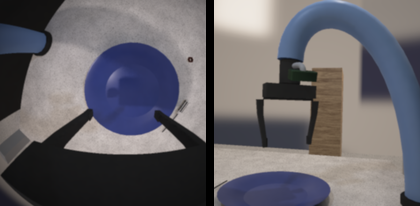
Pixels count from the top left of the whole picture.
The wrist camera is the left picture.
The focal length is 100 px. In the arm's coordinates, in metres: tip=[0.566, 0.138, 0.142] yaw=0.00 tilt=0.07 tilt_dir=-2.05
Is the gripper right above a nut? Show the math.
Nut: pixel (191, 59)
Going straight down, the gripper lands at: (123, 94)
Gap right in the picture ~ 0.206 m
Gap up in the picture ~ 0.123 m
Picture right, in the arm's axes = (cos(yaw), sin(yaw)) = (cos(0.00), sin(0.00)) = (1.000, 0.000)
Picture up, in the arm's axes = (-sin(yaw), cos(yaw)) = (0.000, 1.000)
Move = gap right * picture right + gap up * picture up = 0.206 * (1.000, 0.000) + 0.123 * (0.000, 1.000) = (0.206, 0.123) m
Target = tip + move = (0.566, 0.138) + (0.206, 0.123) = (0.772, 0.261) m
Distance to move = sqrt(0.206**2 + 0.123**2) = 0.240 m
Lined up (within 0.02 m)? 0.240 >= 0.02, so no
